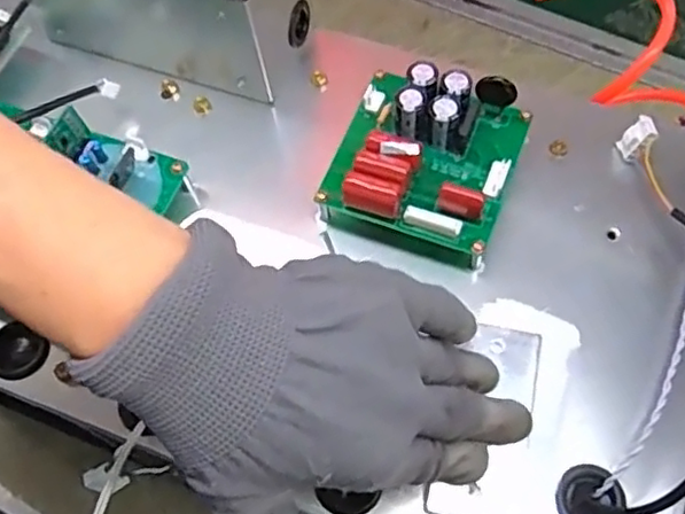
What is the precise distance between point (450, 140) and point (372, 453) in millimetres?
178

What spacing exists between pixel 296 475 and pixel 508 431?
111 mm

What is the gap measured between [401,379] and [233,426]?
60 mm

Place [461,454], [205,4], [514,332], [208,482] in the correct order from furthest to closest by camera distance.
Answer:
[205,4], [514,332], [461,454], [208,482]

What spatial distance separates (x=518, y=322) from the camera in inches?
13.53

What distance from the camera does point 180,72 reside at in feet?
1.389

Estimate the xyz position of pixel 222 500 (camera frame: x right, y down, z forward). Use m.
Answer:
(-0.041, 0.083, 0.246)

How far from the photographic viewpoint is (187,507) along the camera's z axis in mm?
568

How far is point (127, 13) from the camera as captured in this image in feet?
1.394

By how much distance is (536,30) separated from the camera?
74.7 cm

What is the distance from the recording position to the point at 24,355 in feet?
1.167

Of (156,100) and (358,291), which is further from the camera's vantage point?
(156,100)

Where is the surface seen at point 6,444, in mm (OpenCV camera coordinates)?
(-266, 149, 581)

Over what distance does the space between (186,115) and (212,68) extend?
1.23 inches

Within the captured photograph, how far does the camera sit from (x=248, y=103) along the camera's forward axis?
0.417m

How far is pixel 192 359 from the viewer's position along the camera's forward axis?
0.713ft

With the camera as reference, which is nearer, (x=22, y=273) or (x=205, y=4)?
(x=22, y=273)

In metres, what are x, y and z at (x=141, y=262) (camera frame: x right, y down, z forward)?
(-0.062, 0.002, 0.224)

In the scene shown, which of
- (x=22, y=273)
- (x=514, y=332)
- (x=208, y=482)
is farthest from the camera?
(x=514, y=332)

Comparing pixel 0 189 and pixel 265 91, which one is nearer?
pixel 0 189

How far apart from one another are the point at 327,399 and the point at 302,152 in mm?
217

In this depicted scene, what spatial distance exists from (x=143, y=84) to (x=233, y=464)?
0.876 feet

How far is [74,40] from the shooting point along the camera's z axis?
17.34 inches
